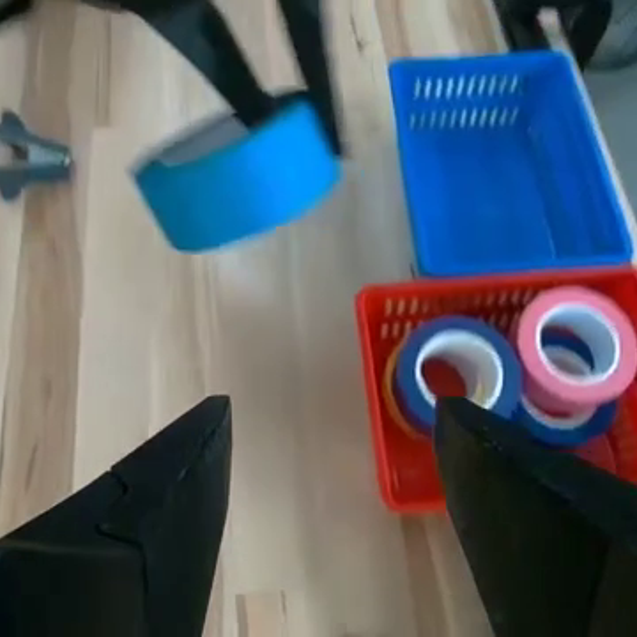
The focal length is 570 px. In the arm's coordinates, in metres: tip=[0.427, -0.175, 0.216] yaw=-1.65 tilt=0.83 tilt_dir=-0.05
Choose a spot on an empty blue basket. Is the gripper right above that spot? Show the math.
Empty blue basket: at (510, 158)
Spot straight below the gripper: (321, 537)
Offset right in the image ≈ 0.137 m
Offset up in the image ≈ 0.244 m
Image right, in the arm's axes = (cos(yaw), sin(yaw)) = (cos(-1.65), sin(-1.65)) = (-0.079, -0.997)
Image up, in the arm's axes = (-sin(yaw), cos(yaw)) = (0.997, -0.079)
Move = offset right × image right + offset up × image up = 0.137 × (-0.079, -0.997) + 0.244 × (0.997, -0.079) = (0.232, -0.156) m
Target = tip + move = (0.427, -0.175) + (0.232, -0.156) = (0.659, -0.331) m
Length of the move = √(0.232² + (-0.156)²) = 0.280 m
Lined up (within 0.02 m)? 0.280 ≥ 0.02, so no
